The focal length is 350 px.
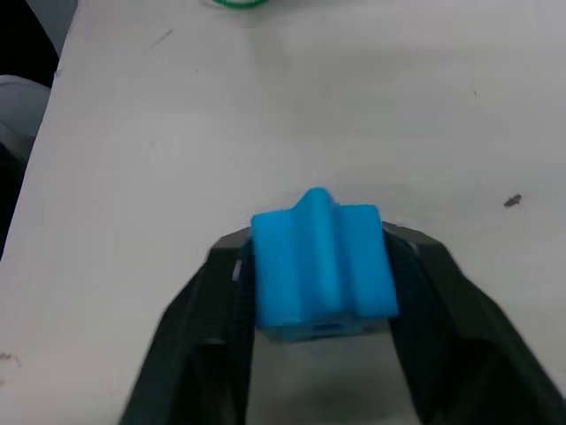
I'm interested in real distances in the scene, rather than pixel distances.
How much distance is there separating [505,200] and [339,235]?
6.7 cm

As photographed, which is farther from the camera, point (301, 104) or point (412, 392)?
point (301, 104)

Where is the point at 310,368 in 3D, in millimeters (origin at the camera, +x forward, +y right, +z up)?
(85, 7, -39)

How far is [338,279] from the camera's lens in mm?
72

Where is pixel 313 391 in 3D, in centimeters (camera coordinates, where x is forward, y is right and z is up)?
(8.1, 0.7, -4.3)

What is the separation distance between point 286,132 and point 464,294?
0.270 ft

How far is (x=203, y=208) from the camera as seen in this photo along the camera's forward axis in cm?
11.1

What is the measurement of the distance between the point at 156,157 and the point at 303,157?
0.170 feet

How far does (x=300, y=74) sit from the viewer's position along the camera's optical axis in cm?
13.9

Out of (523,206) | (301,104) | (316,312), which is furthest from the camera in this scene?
(301,104)

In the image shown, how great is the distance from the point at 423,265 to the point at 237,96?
0.097m

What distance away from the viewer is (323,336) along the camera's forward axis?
8.8 centimetres

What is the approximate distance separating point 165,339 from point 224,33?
0.137 meters

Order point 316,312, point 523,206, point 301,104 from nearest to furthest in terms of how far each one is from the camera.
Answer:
point 316,312, point 523,206, point 301,104

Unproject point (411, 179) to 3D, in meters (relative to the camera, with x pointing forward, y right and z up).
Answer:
(0.114, 0.043, 0.010)

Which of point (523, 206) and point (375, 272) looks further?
point (523, 206)

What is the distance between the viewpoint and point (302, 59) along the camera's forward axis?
5.62 inches

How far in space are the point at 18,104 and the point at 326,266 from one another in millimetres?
335

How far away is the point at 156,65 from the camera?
145mm

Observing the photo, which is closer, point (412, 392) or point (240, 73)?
point (412, 392)

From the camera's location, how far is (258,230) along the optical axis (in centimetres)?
8.5

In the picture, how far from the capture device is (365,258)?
0.255 feet

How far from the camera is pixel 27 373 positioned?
0.091 m
